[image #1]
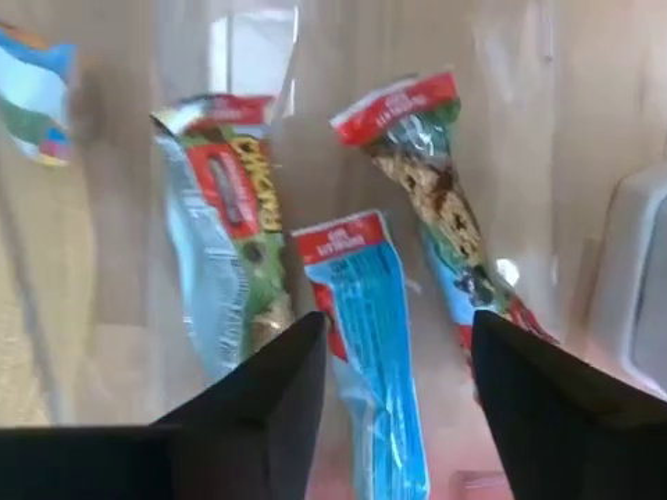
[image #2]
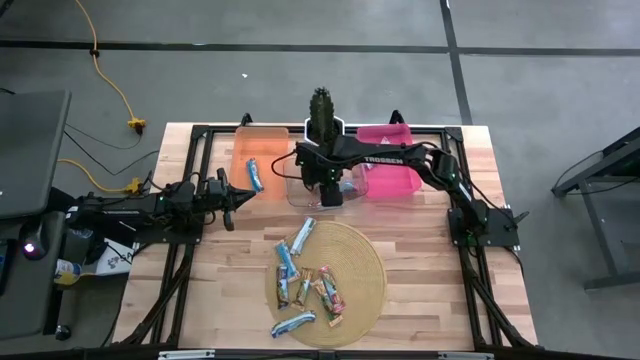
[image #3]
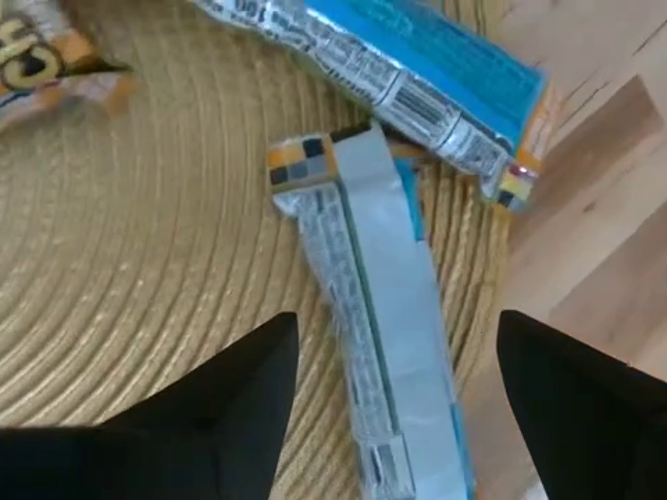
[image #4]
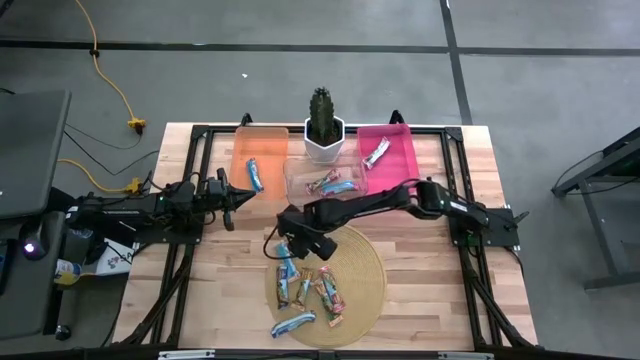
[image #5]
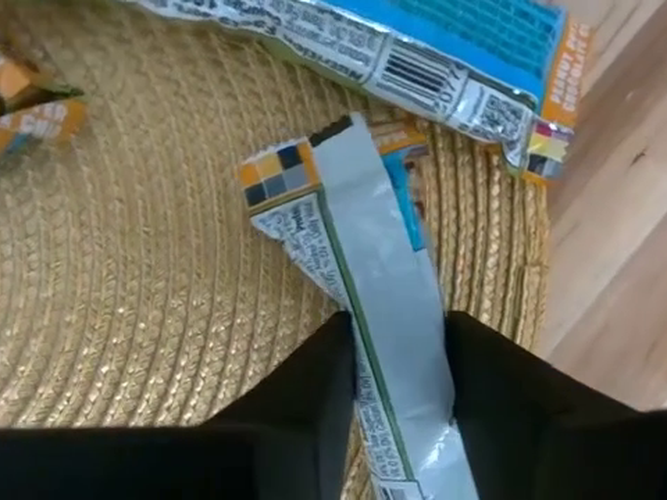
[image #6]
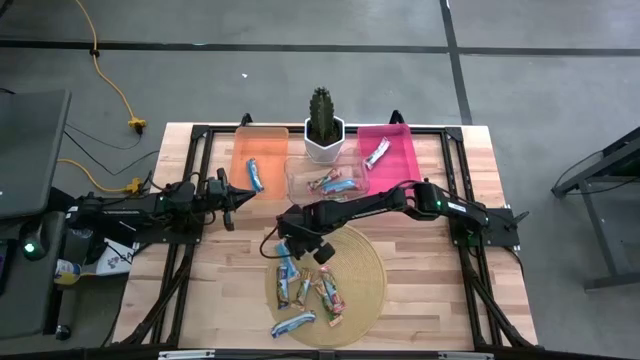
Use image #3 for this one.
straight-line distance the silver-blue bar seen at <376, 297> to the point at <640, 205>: 110 mm
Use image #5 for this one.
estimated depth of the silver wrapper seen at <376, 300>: 95 mm
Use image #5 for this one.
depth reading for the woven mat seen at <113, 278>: 103 mm
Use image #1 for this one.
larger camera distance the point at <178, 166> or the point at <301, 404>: The point at <178, 166>
